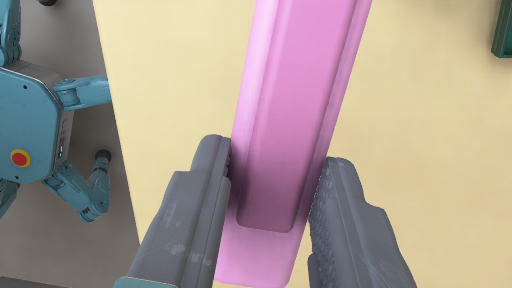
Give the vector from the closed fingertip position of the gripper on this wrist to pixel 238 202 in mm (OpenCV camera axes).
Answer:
(-12, 8, -6)

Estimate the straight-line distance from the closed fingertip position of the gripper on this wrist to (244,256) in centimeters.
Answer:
3.3

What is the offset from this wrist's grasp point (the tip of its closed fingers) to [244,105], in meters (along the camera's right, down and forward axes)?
(-0.010, -0.026, -0.018)

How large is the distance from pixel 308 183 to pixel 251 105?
0.036 meters

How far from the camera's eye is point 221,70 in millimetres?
362

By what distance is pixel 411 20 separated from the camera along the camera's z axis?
336mm

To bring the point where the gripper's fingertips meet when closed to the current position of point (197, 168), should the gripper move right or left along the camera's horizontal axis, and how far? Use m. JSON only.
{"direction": "left", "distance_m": 0.023}

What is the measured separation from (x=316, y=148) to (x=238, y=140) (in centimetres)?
2.7

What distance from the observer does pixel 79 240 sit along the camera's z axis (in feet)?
4.636

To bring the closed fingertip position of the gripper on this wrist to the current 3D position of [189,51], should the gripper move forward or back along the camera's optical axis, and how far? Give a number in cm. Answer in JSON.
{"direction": "forward", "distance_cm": 20.3}

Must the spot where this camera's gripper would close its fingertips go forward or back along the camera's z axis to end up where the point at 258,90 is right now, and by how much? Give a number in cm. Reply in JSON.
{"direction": "back", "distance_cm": 2.2}

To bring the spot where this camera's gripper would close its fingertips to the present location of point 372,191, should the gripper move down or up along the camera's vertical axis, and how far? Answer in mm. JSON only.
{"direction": "down", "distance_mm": 34}

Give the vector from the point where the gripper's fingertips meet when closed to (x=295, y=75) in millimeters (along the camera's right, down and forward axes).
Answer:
(6, -34, -30)

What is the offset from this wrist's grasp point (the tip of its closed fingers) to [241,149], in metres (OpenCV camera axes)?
(-0.011, -0.011, -0.012)

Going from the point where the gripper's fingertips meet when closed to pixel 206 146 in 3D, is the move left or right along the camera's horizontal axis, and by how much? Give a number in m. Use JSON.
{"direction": "left", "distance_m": 0.022}

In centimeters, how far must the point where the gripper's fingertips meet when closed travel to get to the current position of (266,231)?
2.0

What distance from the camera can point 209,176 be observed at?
0.118 meters

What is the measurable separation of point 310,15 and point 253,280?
0.105 meters

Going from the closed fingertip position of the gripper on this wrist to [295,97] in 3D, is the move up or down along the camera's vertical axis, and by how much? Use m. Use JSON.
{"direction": "up", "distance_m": 0.027}

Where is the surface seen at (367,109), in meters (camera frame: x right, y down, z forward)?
(0.101, -0.031, 0.371)
